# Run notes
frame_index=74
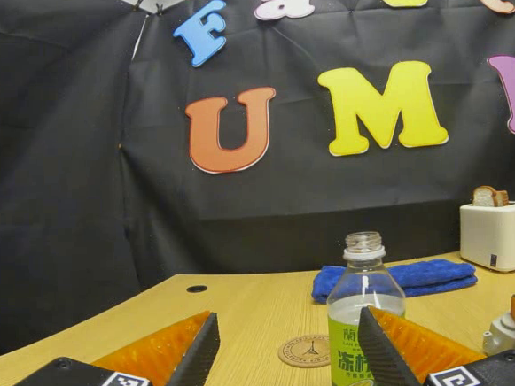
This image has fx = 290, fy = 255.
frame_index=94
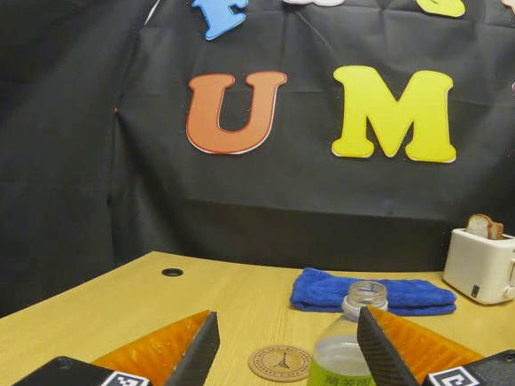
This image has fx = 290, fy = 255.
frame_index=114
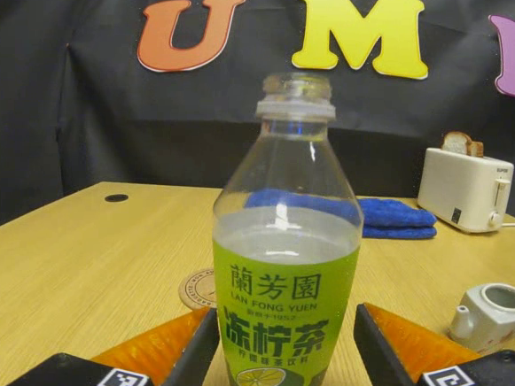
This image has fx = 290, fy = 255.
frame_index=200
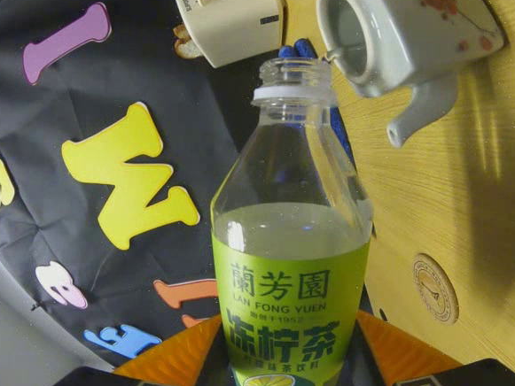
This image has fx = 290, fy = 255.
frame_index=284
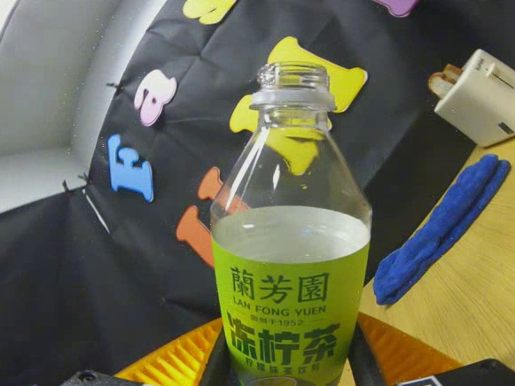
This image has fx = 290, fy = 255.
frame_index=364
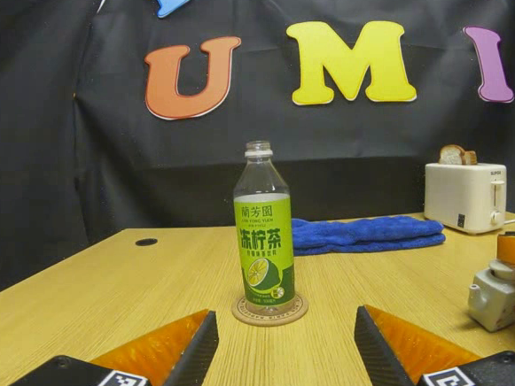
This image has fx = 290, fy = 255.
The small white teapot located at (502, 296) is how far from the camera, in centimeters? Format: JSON {"value_cm": 15.3}
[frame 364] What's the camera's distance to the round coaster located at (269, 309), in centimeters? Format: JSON {"value_cm": 27.6}
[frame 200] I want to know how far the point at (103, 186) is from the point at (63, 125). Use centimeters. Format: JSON {"value_cm": 21.8}
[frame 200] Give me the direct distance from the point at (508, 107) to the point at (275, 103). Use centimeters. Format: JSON {"value_cm": 11.9}
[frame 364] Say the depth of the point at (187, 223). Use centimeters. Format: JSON {"value_cm": 73.7}
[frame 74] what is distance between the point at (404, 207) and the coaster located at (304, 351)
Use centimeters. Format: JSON {"value_cm": 49.6}
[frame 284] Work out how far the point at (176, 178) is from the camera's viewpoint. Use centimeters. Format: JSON {"value_cm": 90.2}
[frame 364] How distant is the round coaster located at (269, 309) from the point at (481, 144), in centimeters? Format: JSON {"value_cm": 76.5}
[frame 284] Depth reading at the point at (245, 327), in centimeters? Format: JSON {"value_cm": 9.6}
